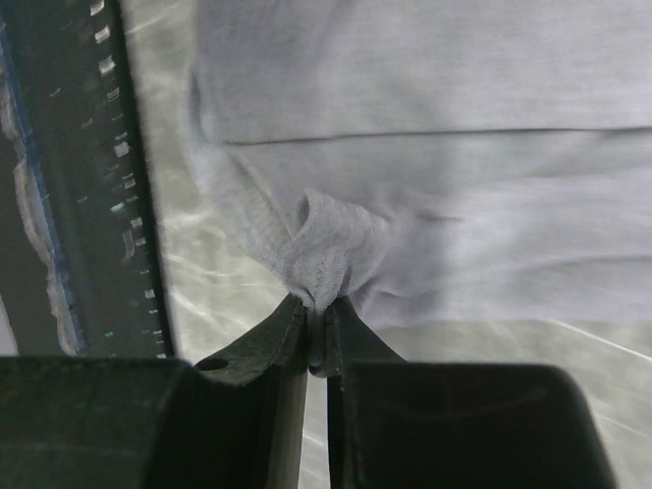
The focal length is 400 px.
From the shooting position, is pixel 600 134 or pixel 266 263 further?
pixel 266 263

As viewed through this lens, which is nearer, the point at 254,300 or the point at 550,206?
the point at 550,206

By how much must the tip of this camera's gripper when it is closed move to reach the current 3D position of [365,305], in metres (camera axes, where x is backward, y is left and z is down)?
(-0.033, -0.020, 0.010)

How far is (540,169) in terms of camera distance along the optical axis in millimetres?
151

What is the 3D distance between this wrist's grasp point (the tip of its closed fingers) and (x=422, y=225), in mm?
53

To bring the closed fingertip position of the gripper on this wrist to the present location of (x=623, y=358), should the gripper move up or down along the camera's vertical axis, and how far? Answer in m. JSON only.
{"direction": "down", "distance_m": 0.031}

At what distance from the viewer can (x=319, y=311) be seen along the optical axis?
0.406 ft

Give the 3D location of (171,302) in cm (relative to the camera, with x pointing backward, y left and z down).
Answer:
(-22.4, 9.1, 3.3)

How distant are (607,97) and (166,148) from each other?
0.186 meters

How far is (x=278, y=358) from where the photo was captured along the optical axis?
3.08 inches

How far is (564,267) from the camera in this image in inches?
6.35

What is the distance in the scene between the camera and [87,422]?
3.0 centimetres

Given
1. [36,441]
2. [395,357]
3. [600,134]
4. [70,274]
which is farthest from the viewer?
[70,274]

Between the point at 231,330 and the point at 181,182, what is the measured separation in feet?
0.272

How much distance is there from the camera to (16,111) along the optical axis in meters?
0.206

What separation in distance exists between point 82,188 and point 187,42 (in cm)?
10.0

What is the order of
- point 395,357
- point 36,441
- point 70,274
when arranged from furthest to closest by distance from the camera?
point 70,274 → point 395,357 → point 36,441

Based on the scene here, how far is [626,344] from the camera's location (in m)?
0.166

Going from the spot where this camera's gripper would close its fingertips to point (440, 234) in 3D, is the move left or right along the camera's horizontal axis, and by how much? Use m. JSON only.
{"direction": "right", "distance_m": 0.050}

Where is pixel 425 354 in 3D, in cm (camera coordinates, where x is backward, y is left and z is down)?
(-19.2, -4.4, 5.4)

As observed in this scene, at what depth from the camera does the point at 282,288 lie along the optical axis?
7.93 inches

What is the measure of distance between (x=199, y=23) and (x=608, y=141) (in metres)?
0.168

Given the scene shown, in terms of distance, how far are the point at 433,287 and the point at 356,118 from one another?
0.260 ft

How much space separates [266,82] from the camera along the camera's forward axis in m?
0.169

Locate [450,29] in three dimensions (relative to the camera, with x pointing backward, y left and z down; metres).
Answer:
(-0.143, -0.042, -0.077)

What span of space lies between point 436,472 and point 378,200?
148 millimetres
